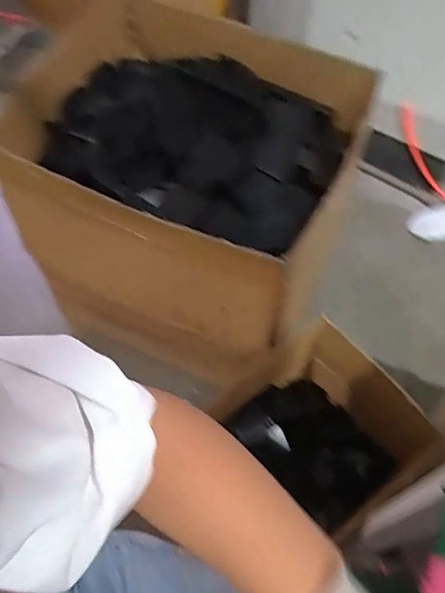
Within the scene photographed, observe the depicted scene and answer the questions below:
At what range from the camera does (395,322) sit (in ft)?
4.08

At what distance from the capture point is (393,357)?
1219 mm

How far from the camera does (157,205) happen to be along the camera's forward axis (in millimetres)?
871

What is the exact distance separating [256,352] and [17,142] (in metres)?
0.59

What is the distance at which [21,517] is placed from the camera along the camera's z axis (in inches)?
7.13

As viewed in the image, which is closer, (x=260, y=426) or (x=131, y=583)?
(x=131, y=583)

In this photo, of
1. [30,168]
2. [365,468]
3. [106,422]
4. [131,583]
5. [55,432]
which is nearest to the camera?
[55,432]

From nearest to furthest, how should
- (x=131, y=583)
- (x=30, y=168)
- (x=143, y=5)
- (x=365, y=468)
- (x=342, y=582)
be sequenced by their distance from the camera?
(x=342, y=582)
(x=131, y=583)
(x=30, y=168)
(x=365, y=468)
(x=143, y=5)

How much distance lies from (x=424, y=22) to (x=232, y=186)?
86.2cm

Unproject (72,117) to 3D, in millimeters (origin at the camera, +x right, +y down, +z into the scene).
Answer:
(-276, -323, 974)

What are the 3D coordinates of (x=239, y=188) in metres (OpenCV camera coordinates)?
(0.029, -0.176, 0.855)

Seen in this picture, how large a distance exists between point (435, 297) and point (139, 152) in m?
0.85

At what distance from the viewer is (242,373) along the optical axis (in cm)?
93.1

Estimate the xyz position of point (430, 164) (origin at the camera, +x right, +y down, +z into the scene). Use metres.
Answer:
(0.606, -0.373, 1.456)

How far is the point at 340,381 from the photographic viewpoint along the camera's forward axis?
1.04 metres

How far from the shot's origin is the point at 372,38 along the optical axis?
53.90 inches

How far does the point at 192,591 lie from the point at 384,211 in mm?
1173

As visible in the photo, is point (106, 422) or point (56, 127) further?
point (56, 127)

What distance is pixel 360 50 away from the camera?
1384 millimetres

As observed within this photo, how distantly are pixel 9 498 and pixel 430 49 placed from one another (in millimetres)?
1540

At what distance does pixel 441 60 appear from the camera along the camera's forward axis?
1391mm

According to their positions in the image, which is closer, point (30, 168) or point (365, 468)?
point (30, 168)

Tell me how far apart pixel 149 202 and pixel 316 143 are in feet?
1.07
